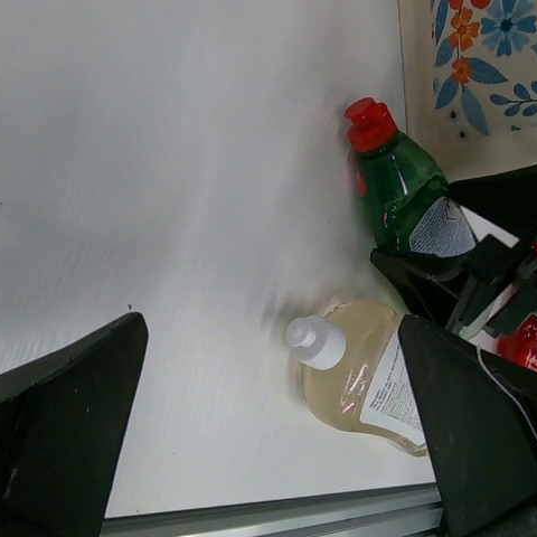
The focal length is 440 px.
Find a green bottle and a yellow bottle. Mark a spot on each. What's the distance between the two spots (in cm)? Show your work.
Green bottle: at (403, 185), depth ≈ 29.1 cm
Yellow bottle: at (348, 351), depth ≈ 28.6 cm
Gap across the image ≈ 11.6 cm
Depth gap = 29.1 - 28.6 = 0.5 cm
Straight-line distance = sqrt(gap across the image^2 + depth gap^2) = sqrt(11.6^2 + 0.5^2) = 11.6 cm
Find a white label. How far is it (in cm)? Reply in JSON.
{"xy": [389, 405], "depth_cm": 29.4}
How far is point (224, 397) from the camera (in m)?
0.268
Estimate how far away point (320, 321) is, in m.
0.277
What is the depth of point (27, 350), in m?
0.196
